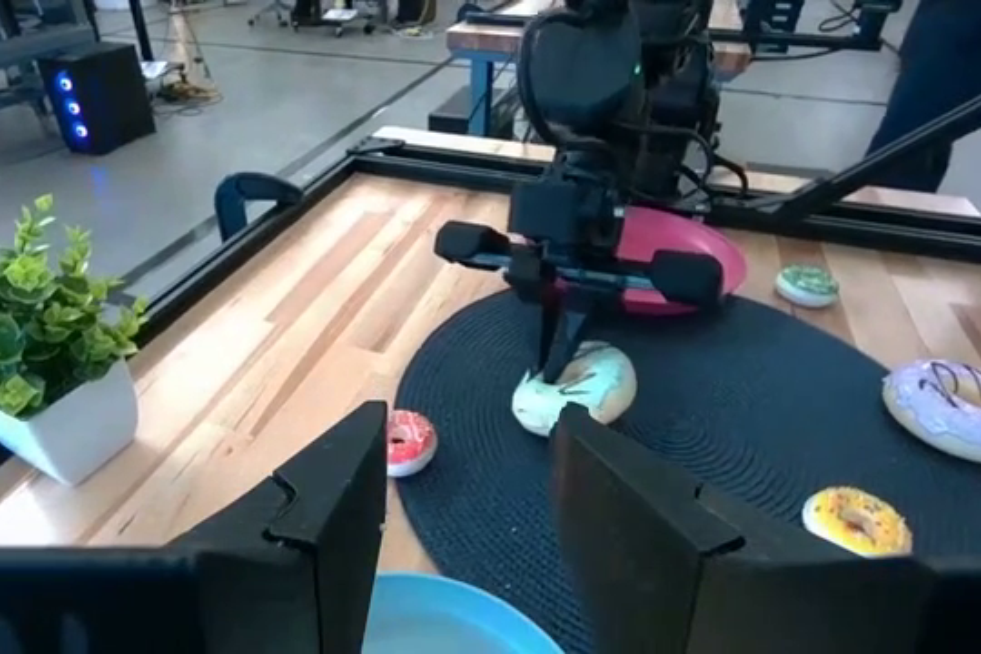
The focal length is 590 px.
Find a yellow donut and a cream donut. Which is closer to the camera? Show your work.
Yellow donut: at (851, 518), depth ≈ 32.8 cm
Cream donut: at (593, 384), depth ≈ 39.8 cm
Comparison: 32.8 < 39.8
Closer to the camera: yellow donut
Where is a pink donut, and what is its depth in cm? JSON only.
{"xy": [411, 435], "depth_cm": 38.8}
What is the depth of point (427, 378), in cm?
45.8
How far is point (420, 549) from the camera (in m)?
0.337
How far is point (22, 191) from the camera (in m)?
3.114
